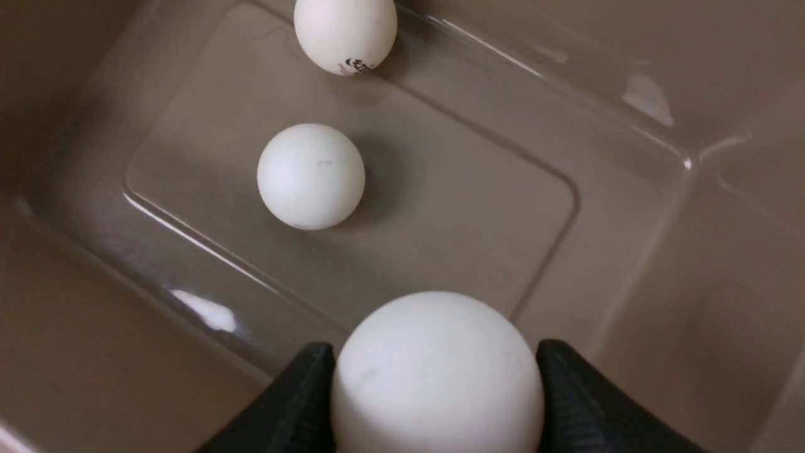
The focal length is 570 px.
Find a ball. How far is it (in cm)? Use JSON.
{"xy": [437, 382], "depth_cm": 9.4}
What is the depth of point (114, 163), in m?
0.24
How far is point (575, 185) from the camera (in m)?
0.23
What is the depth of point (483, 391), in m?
0.10
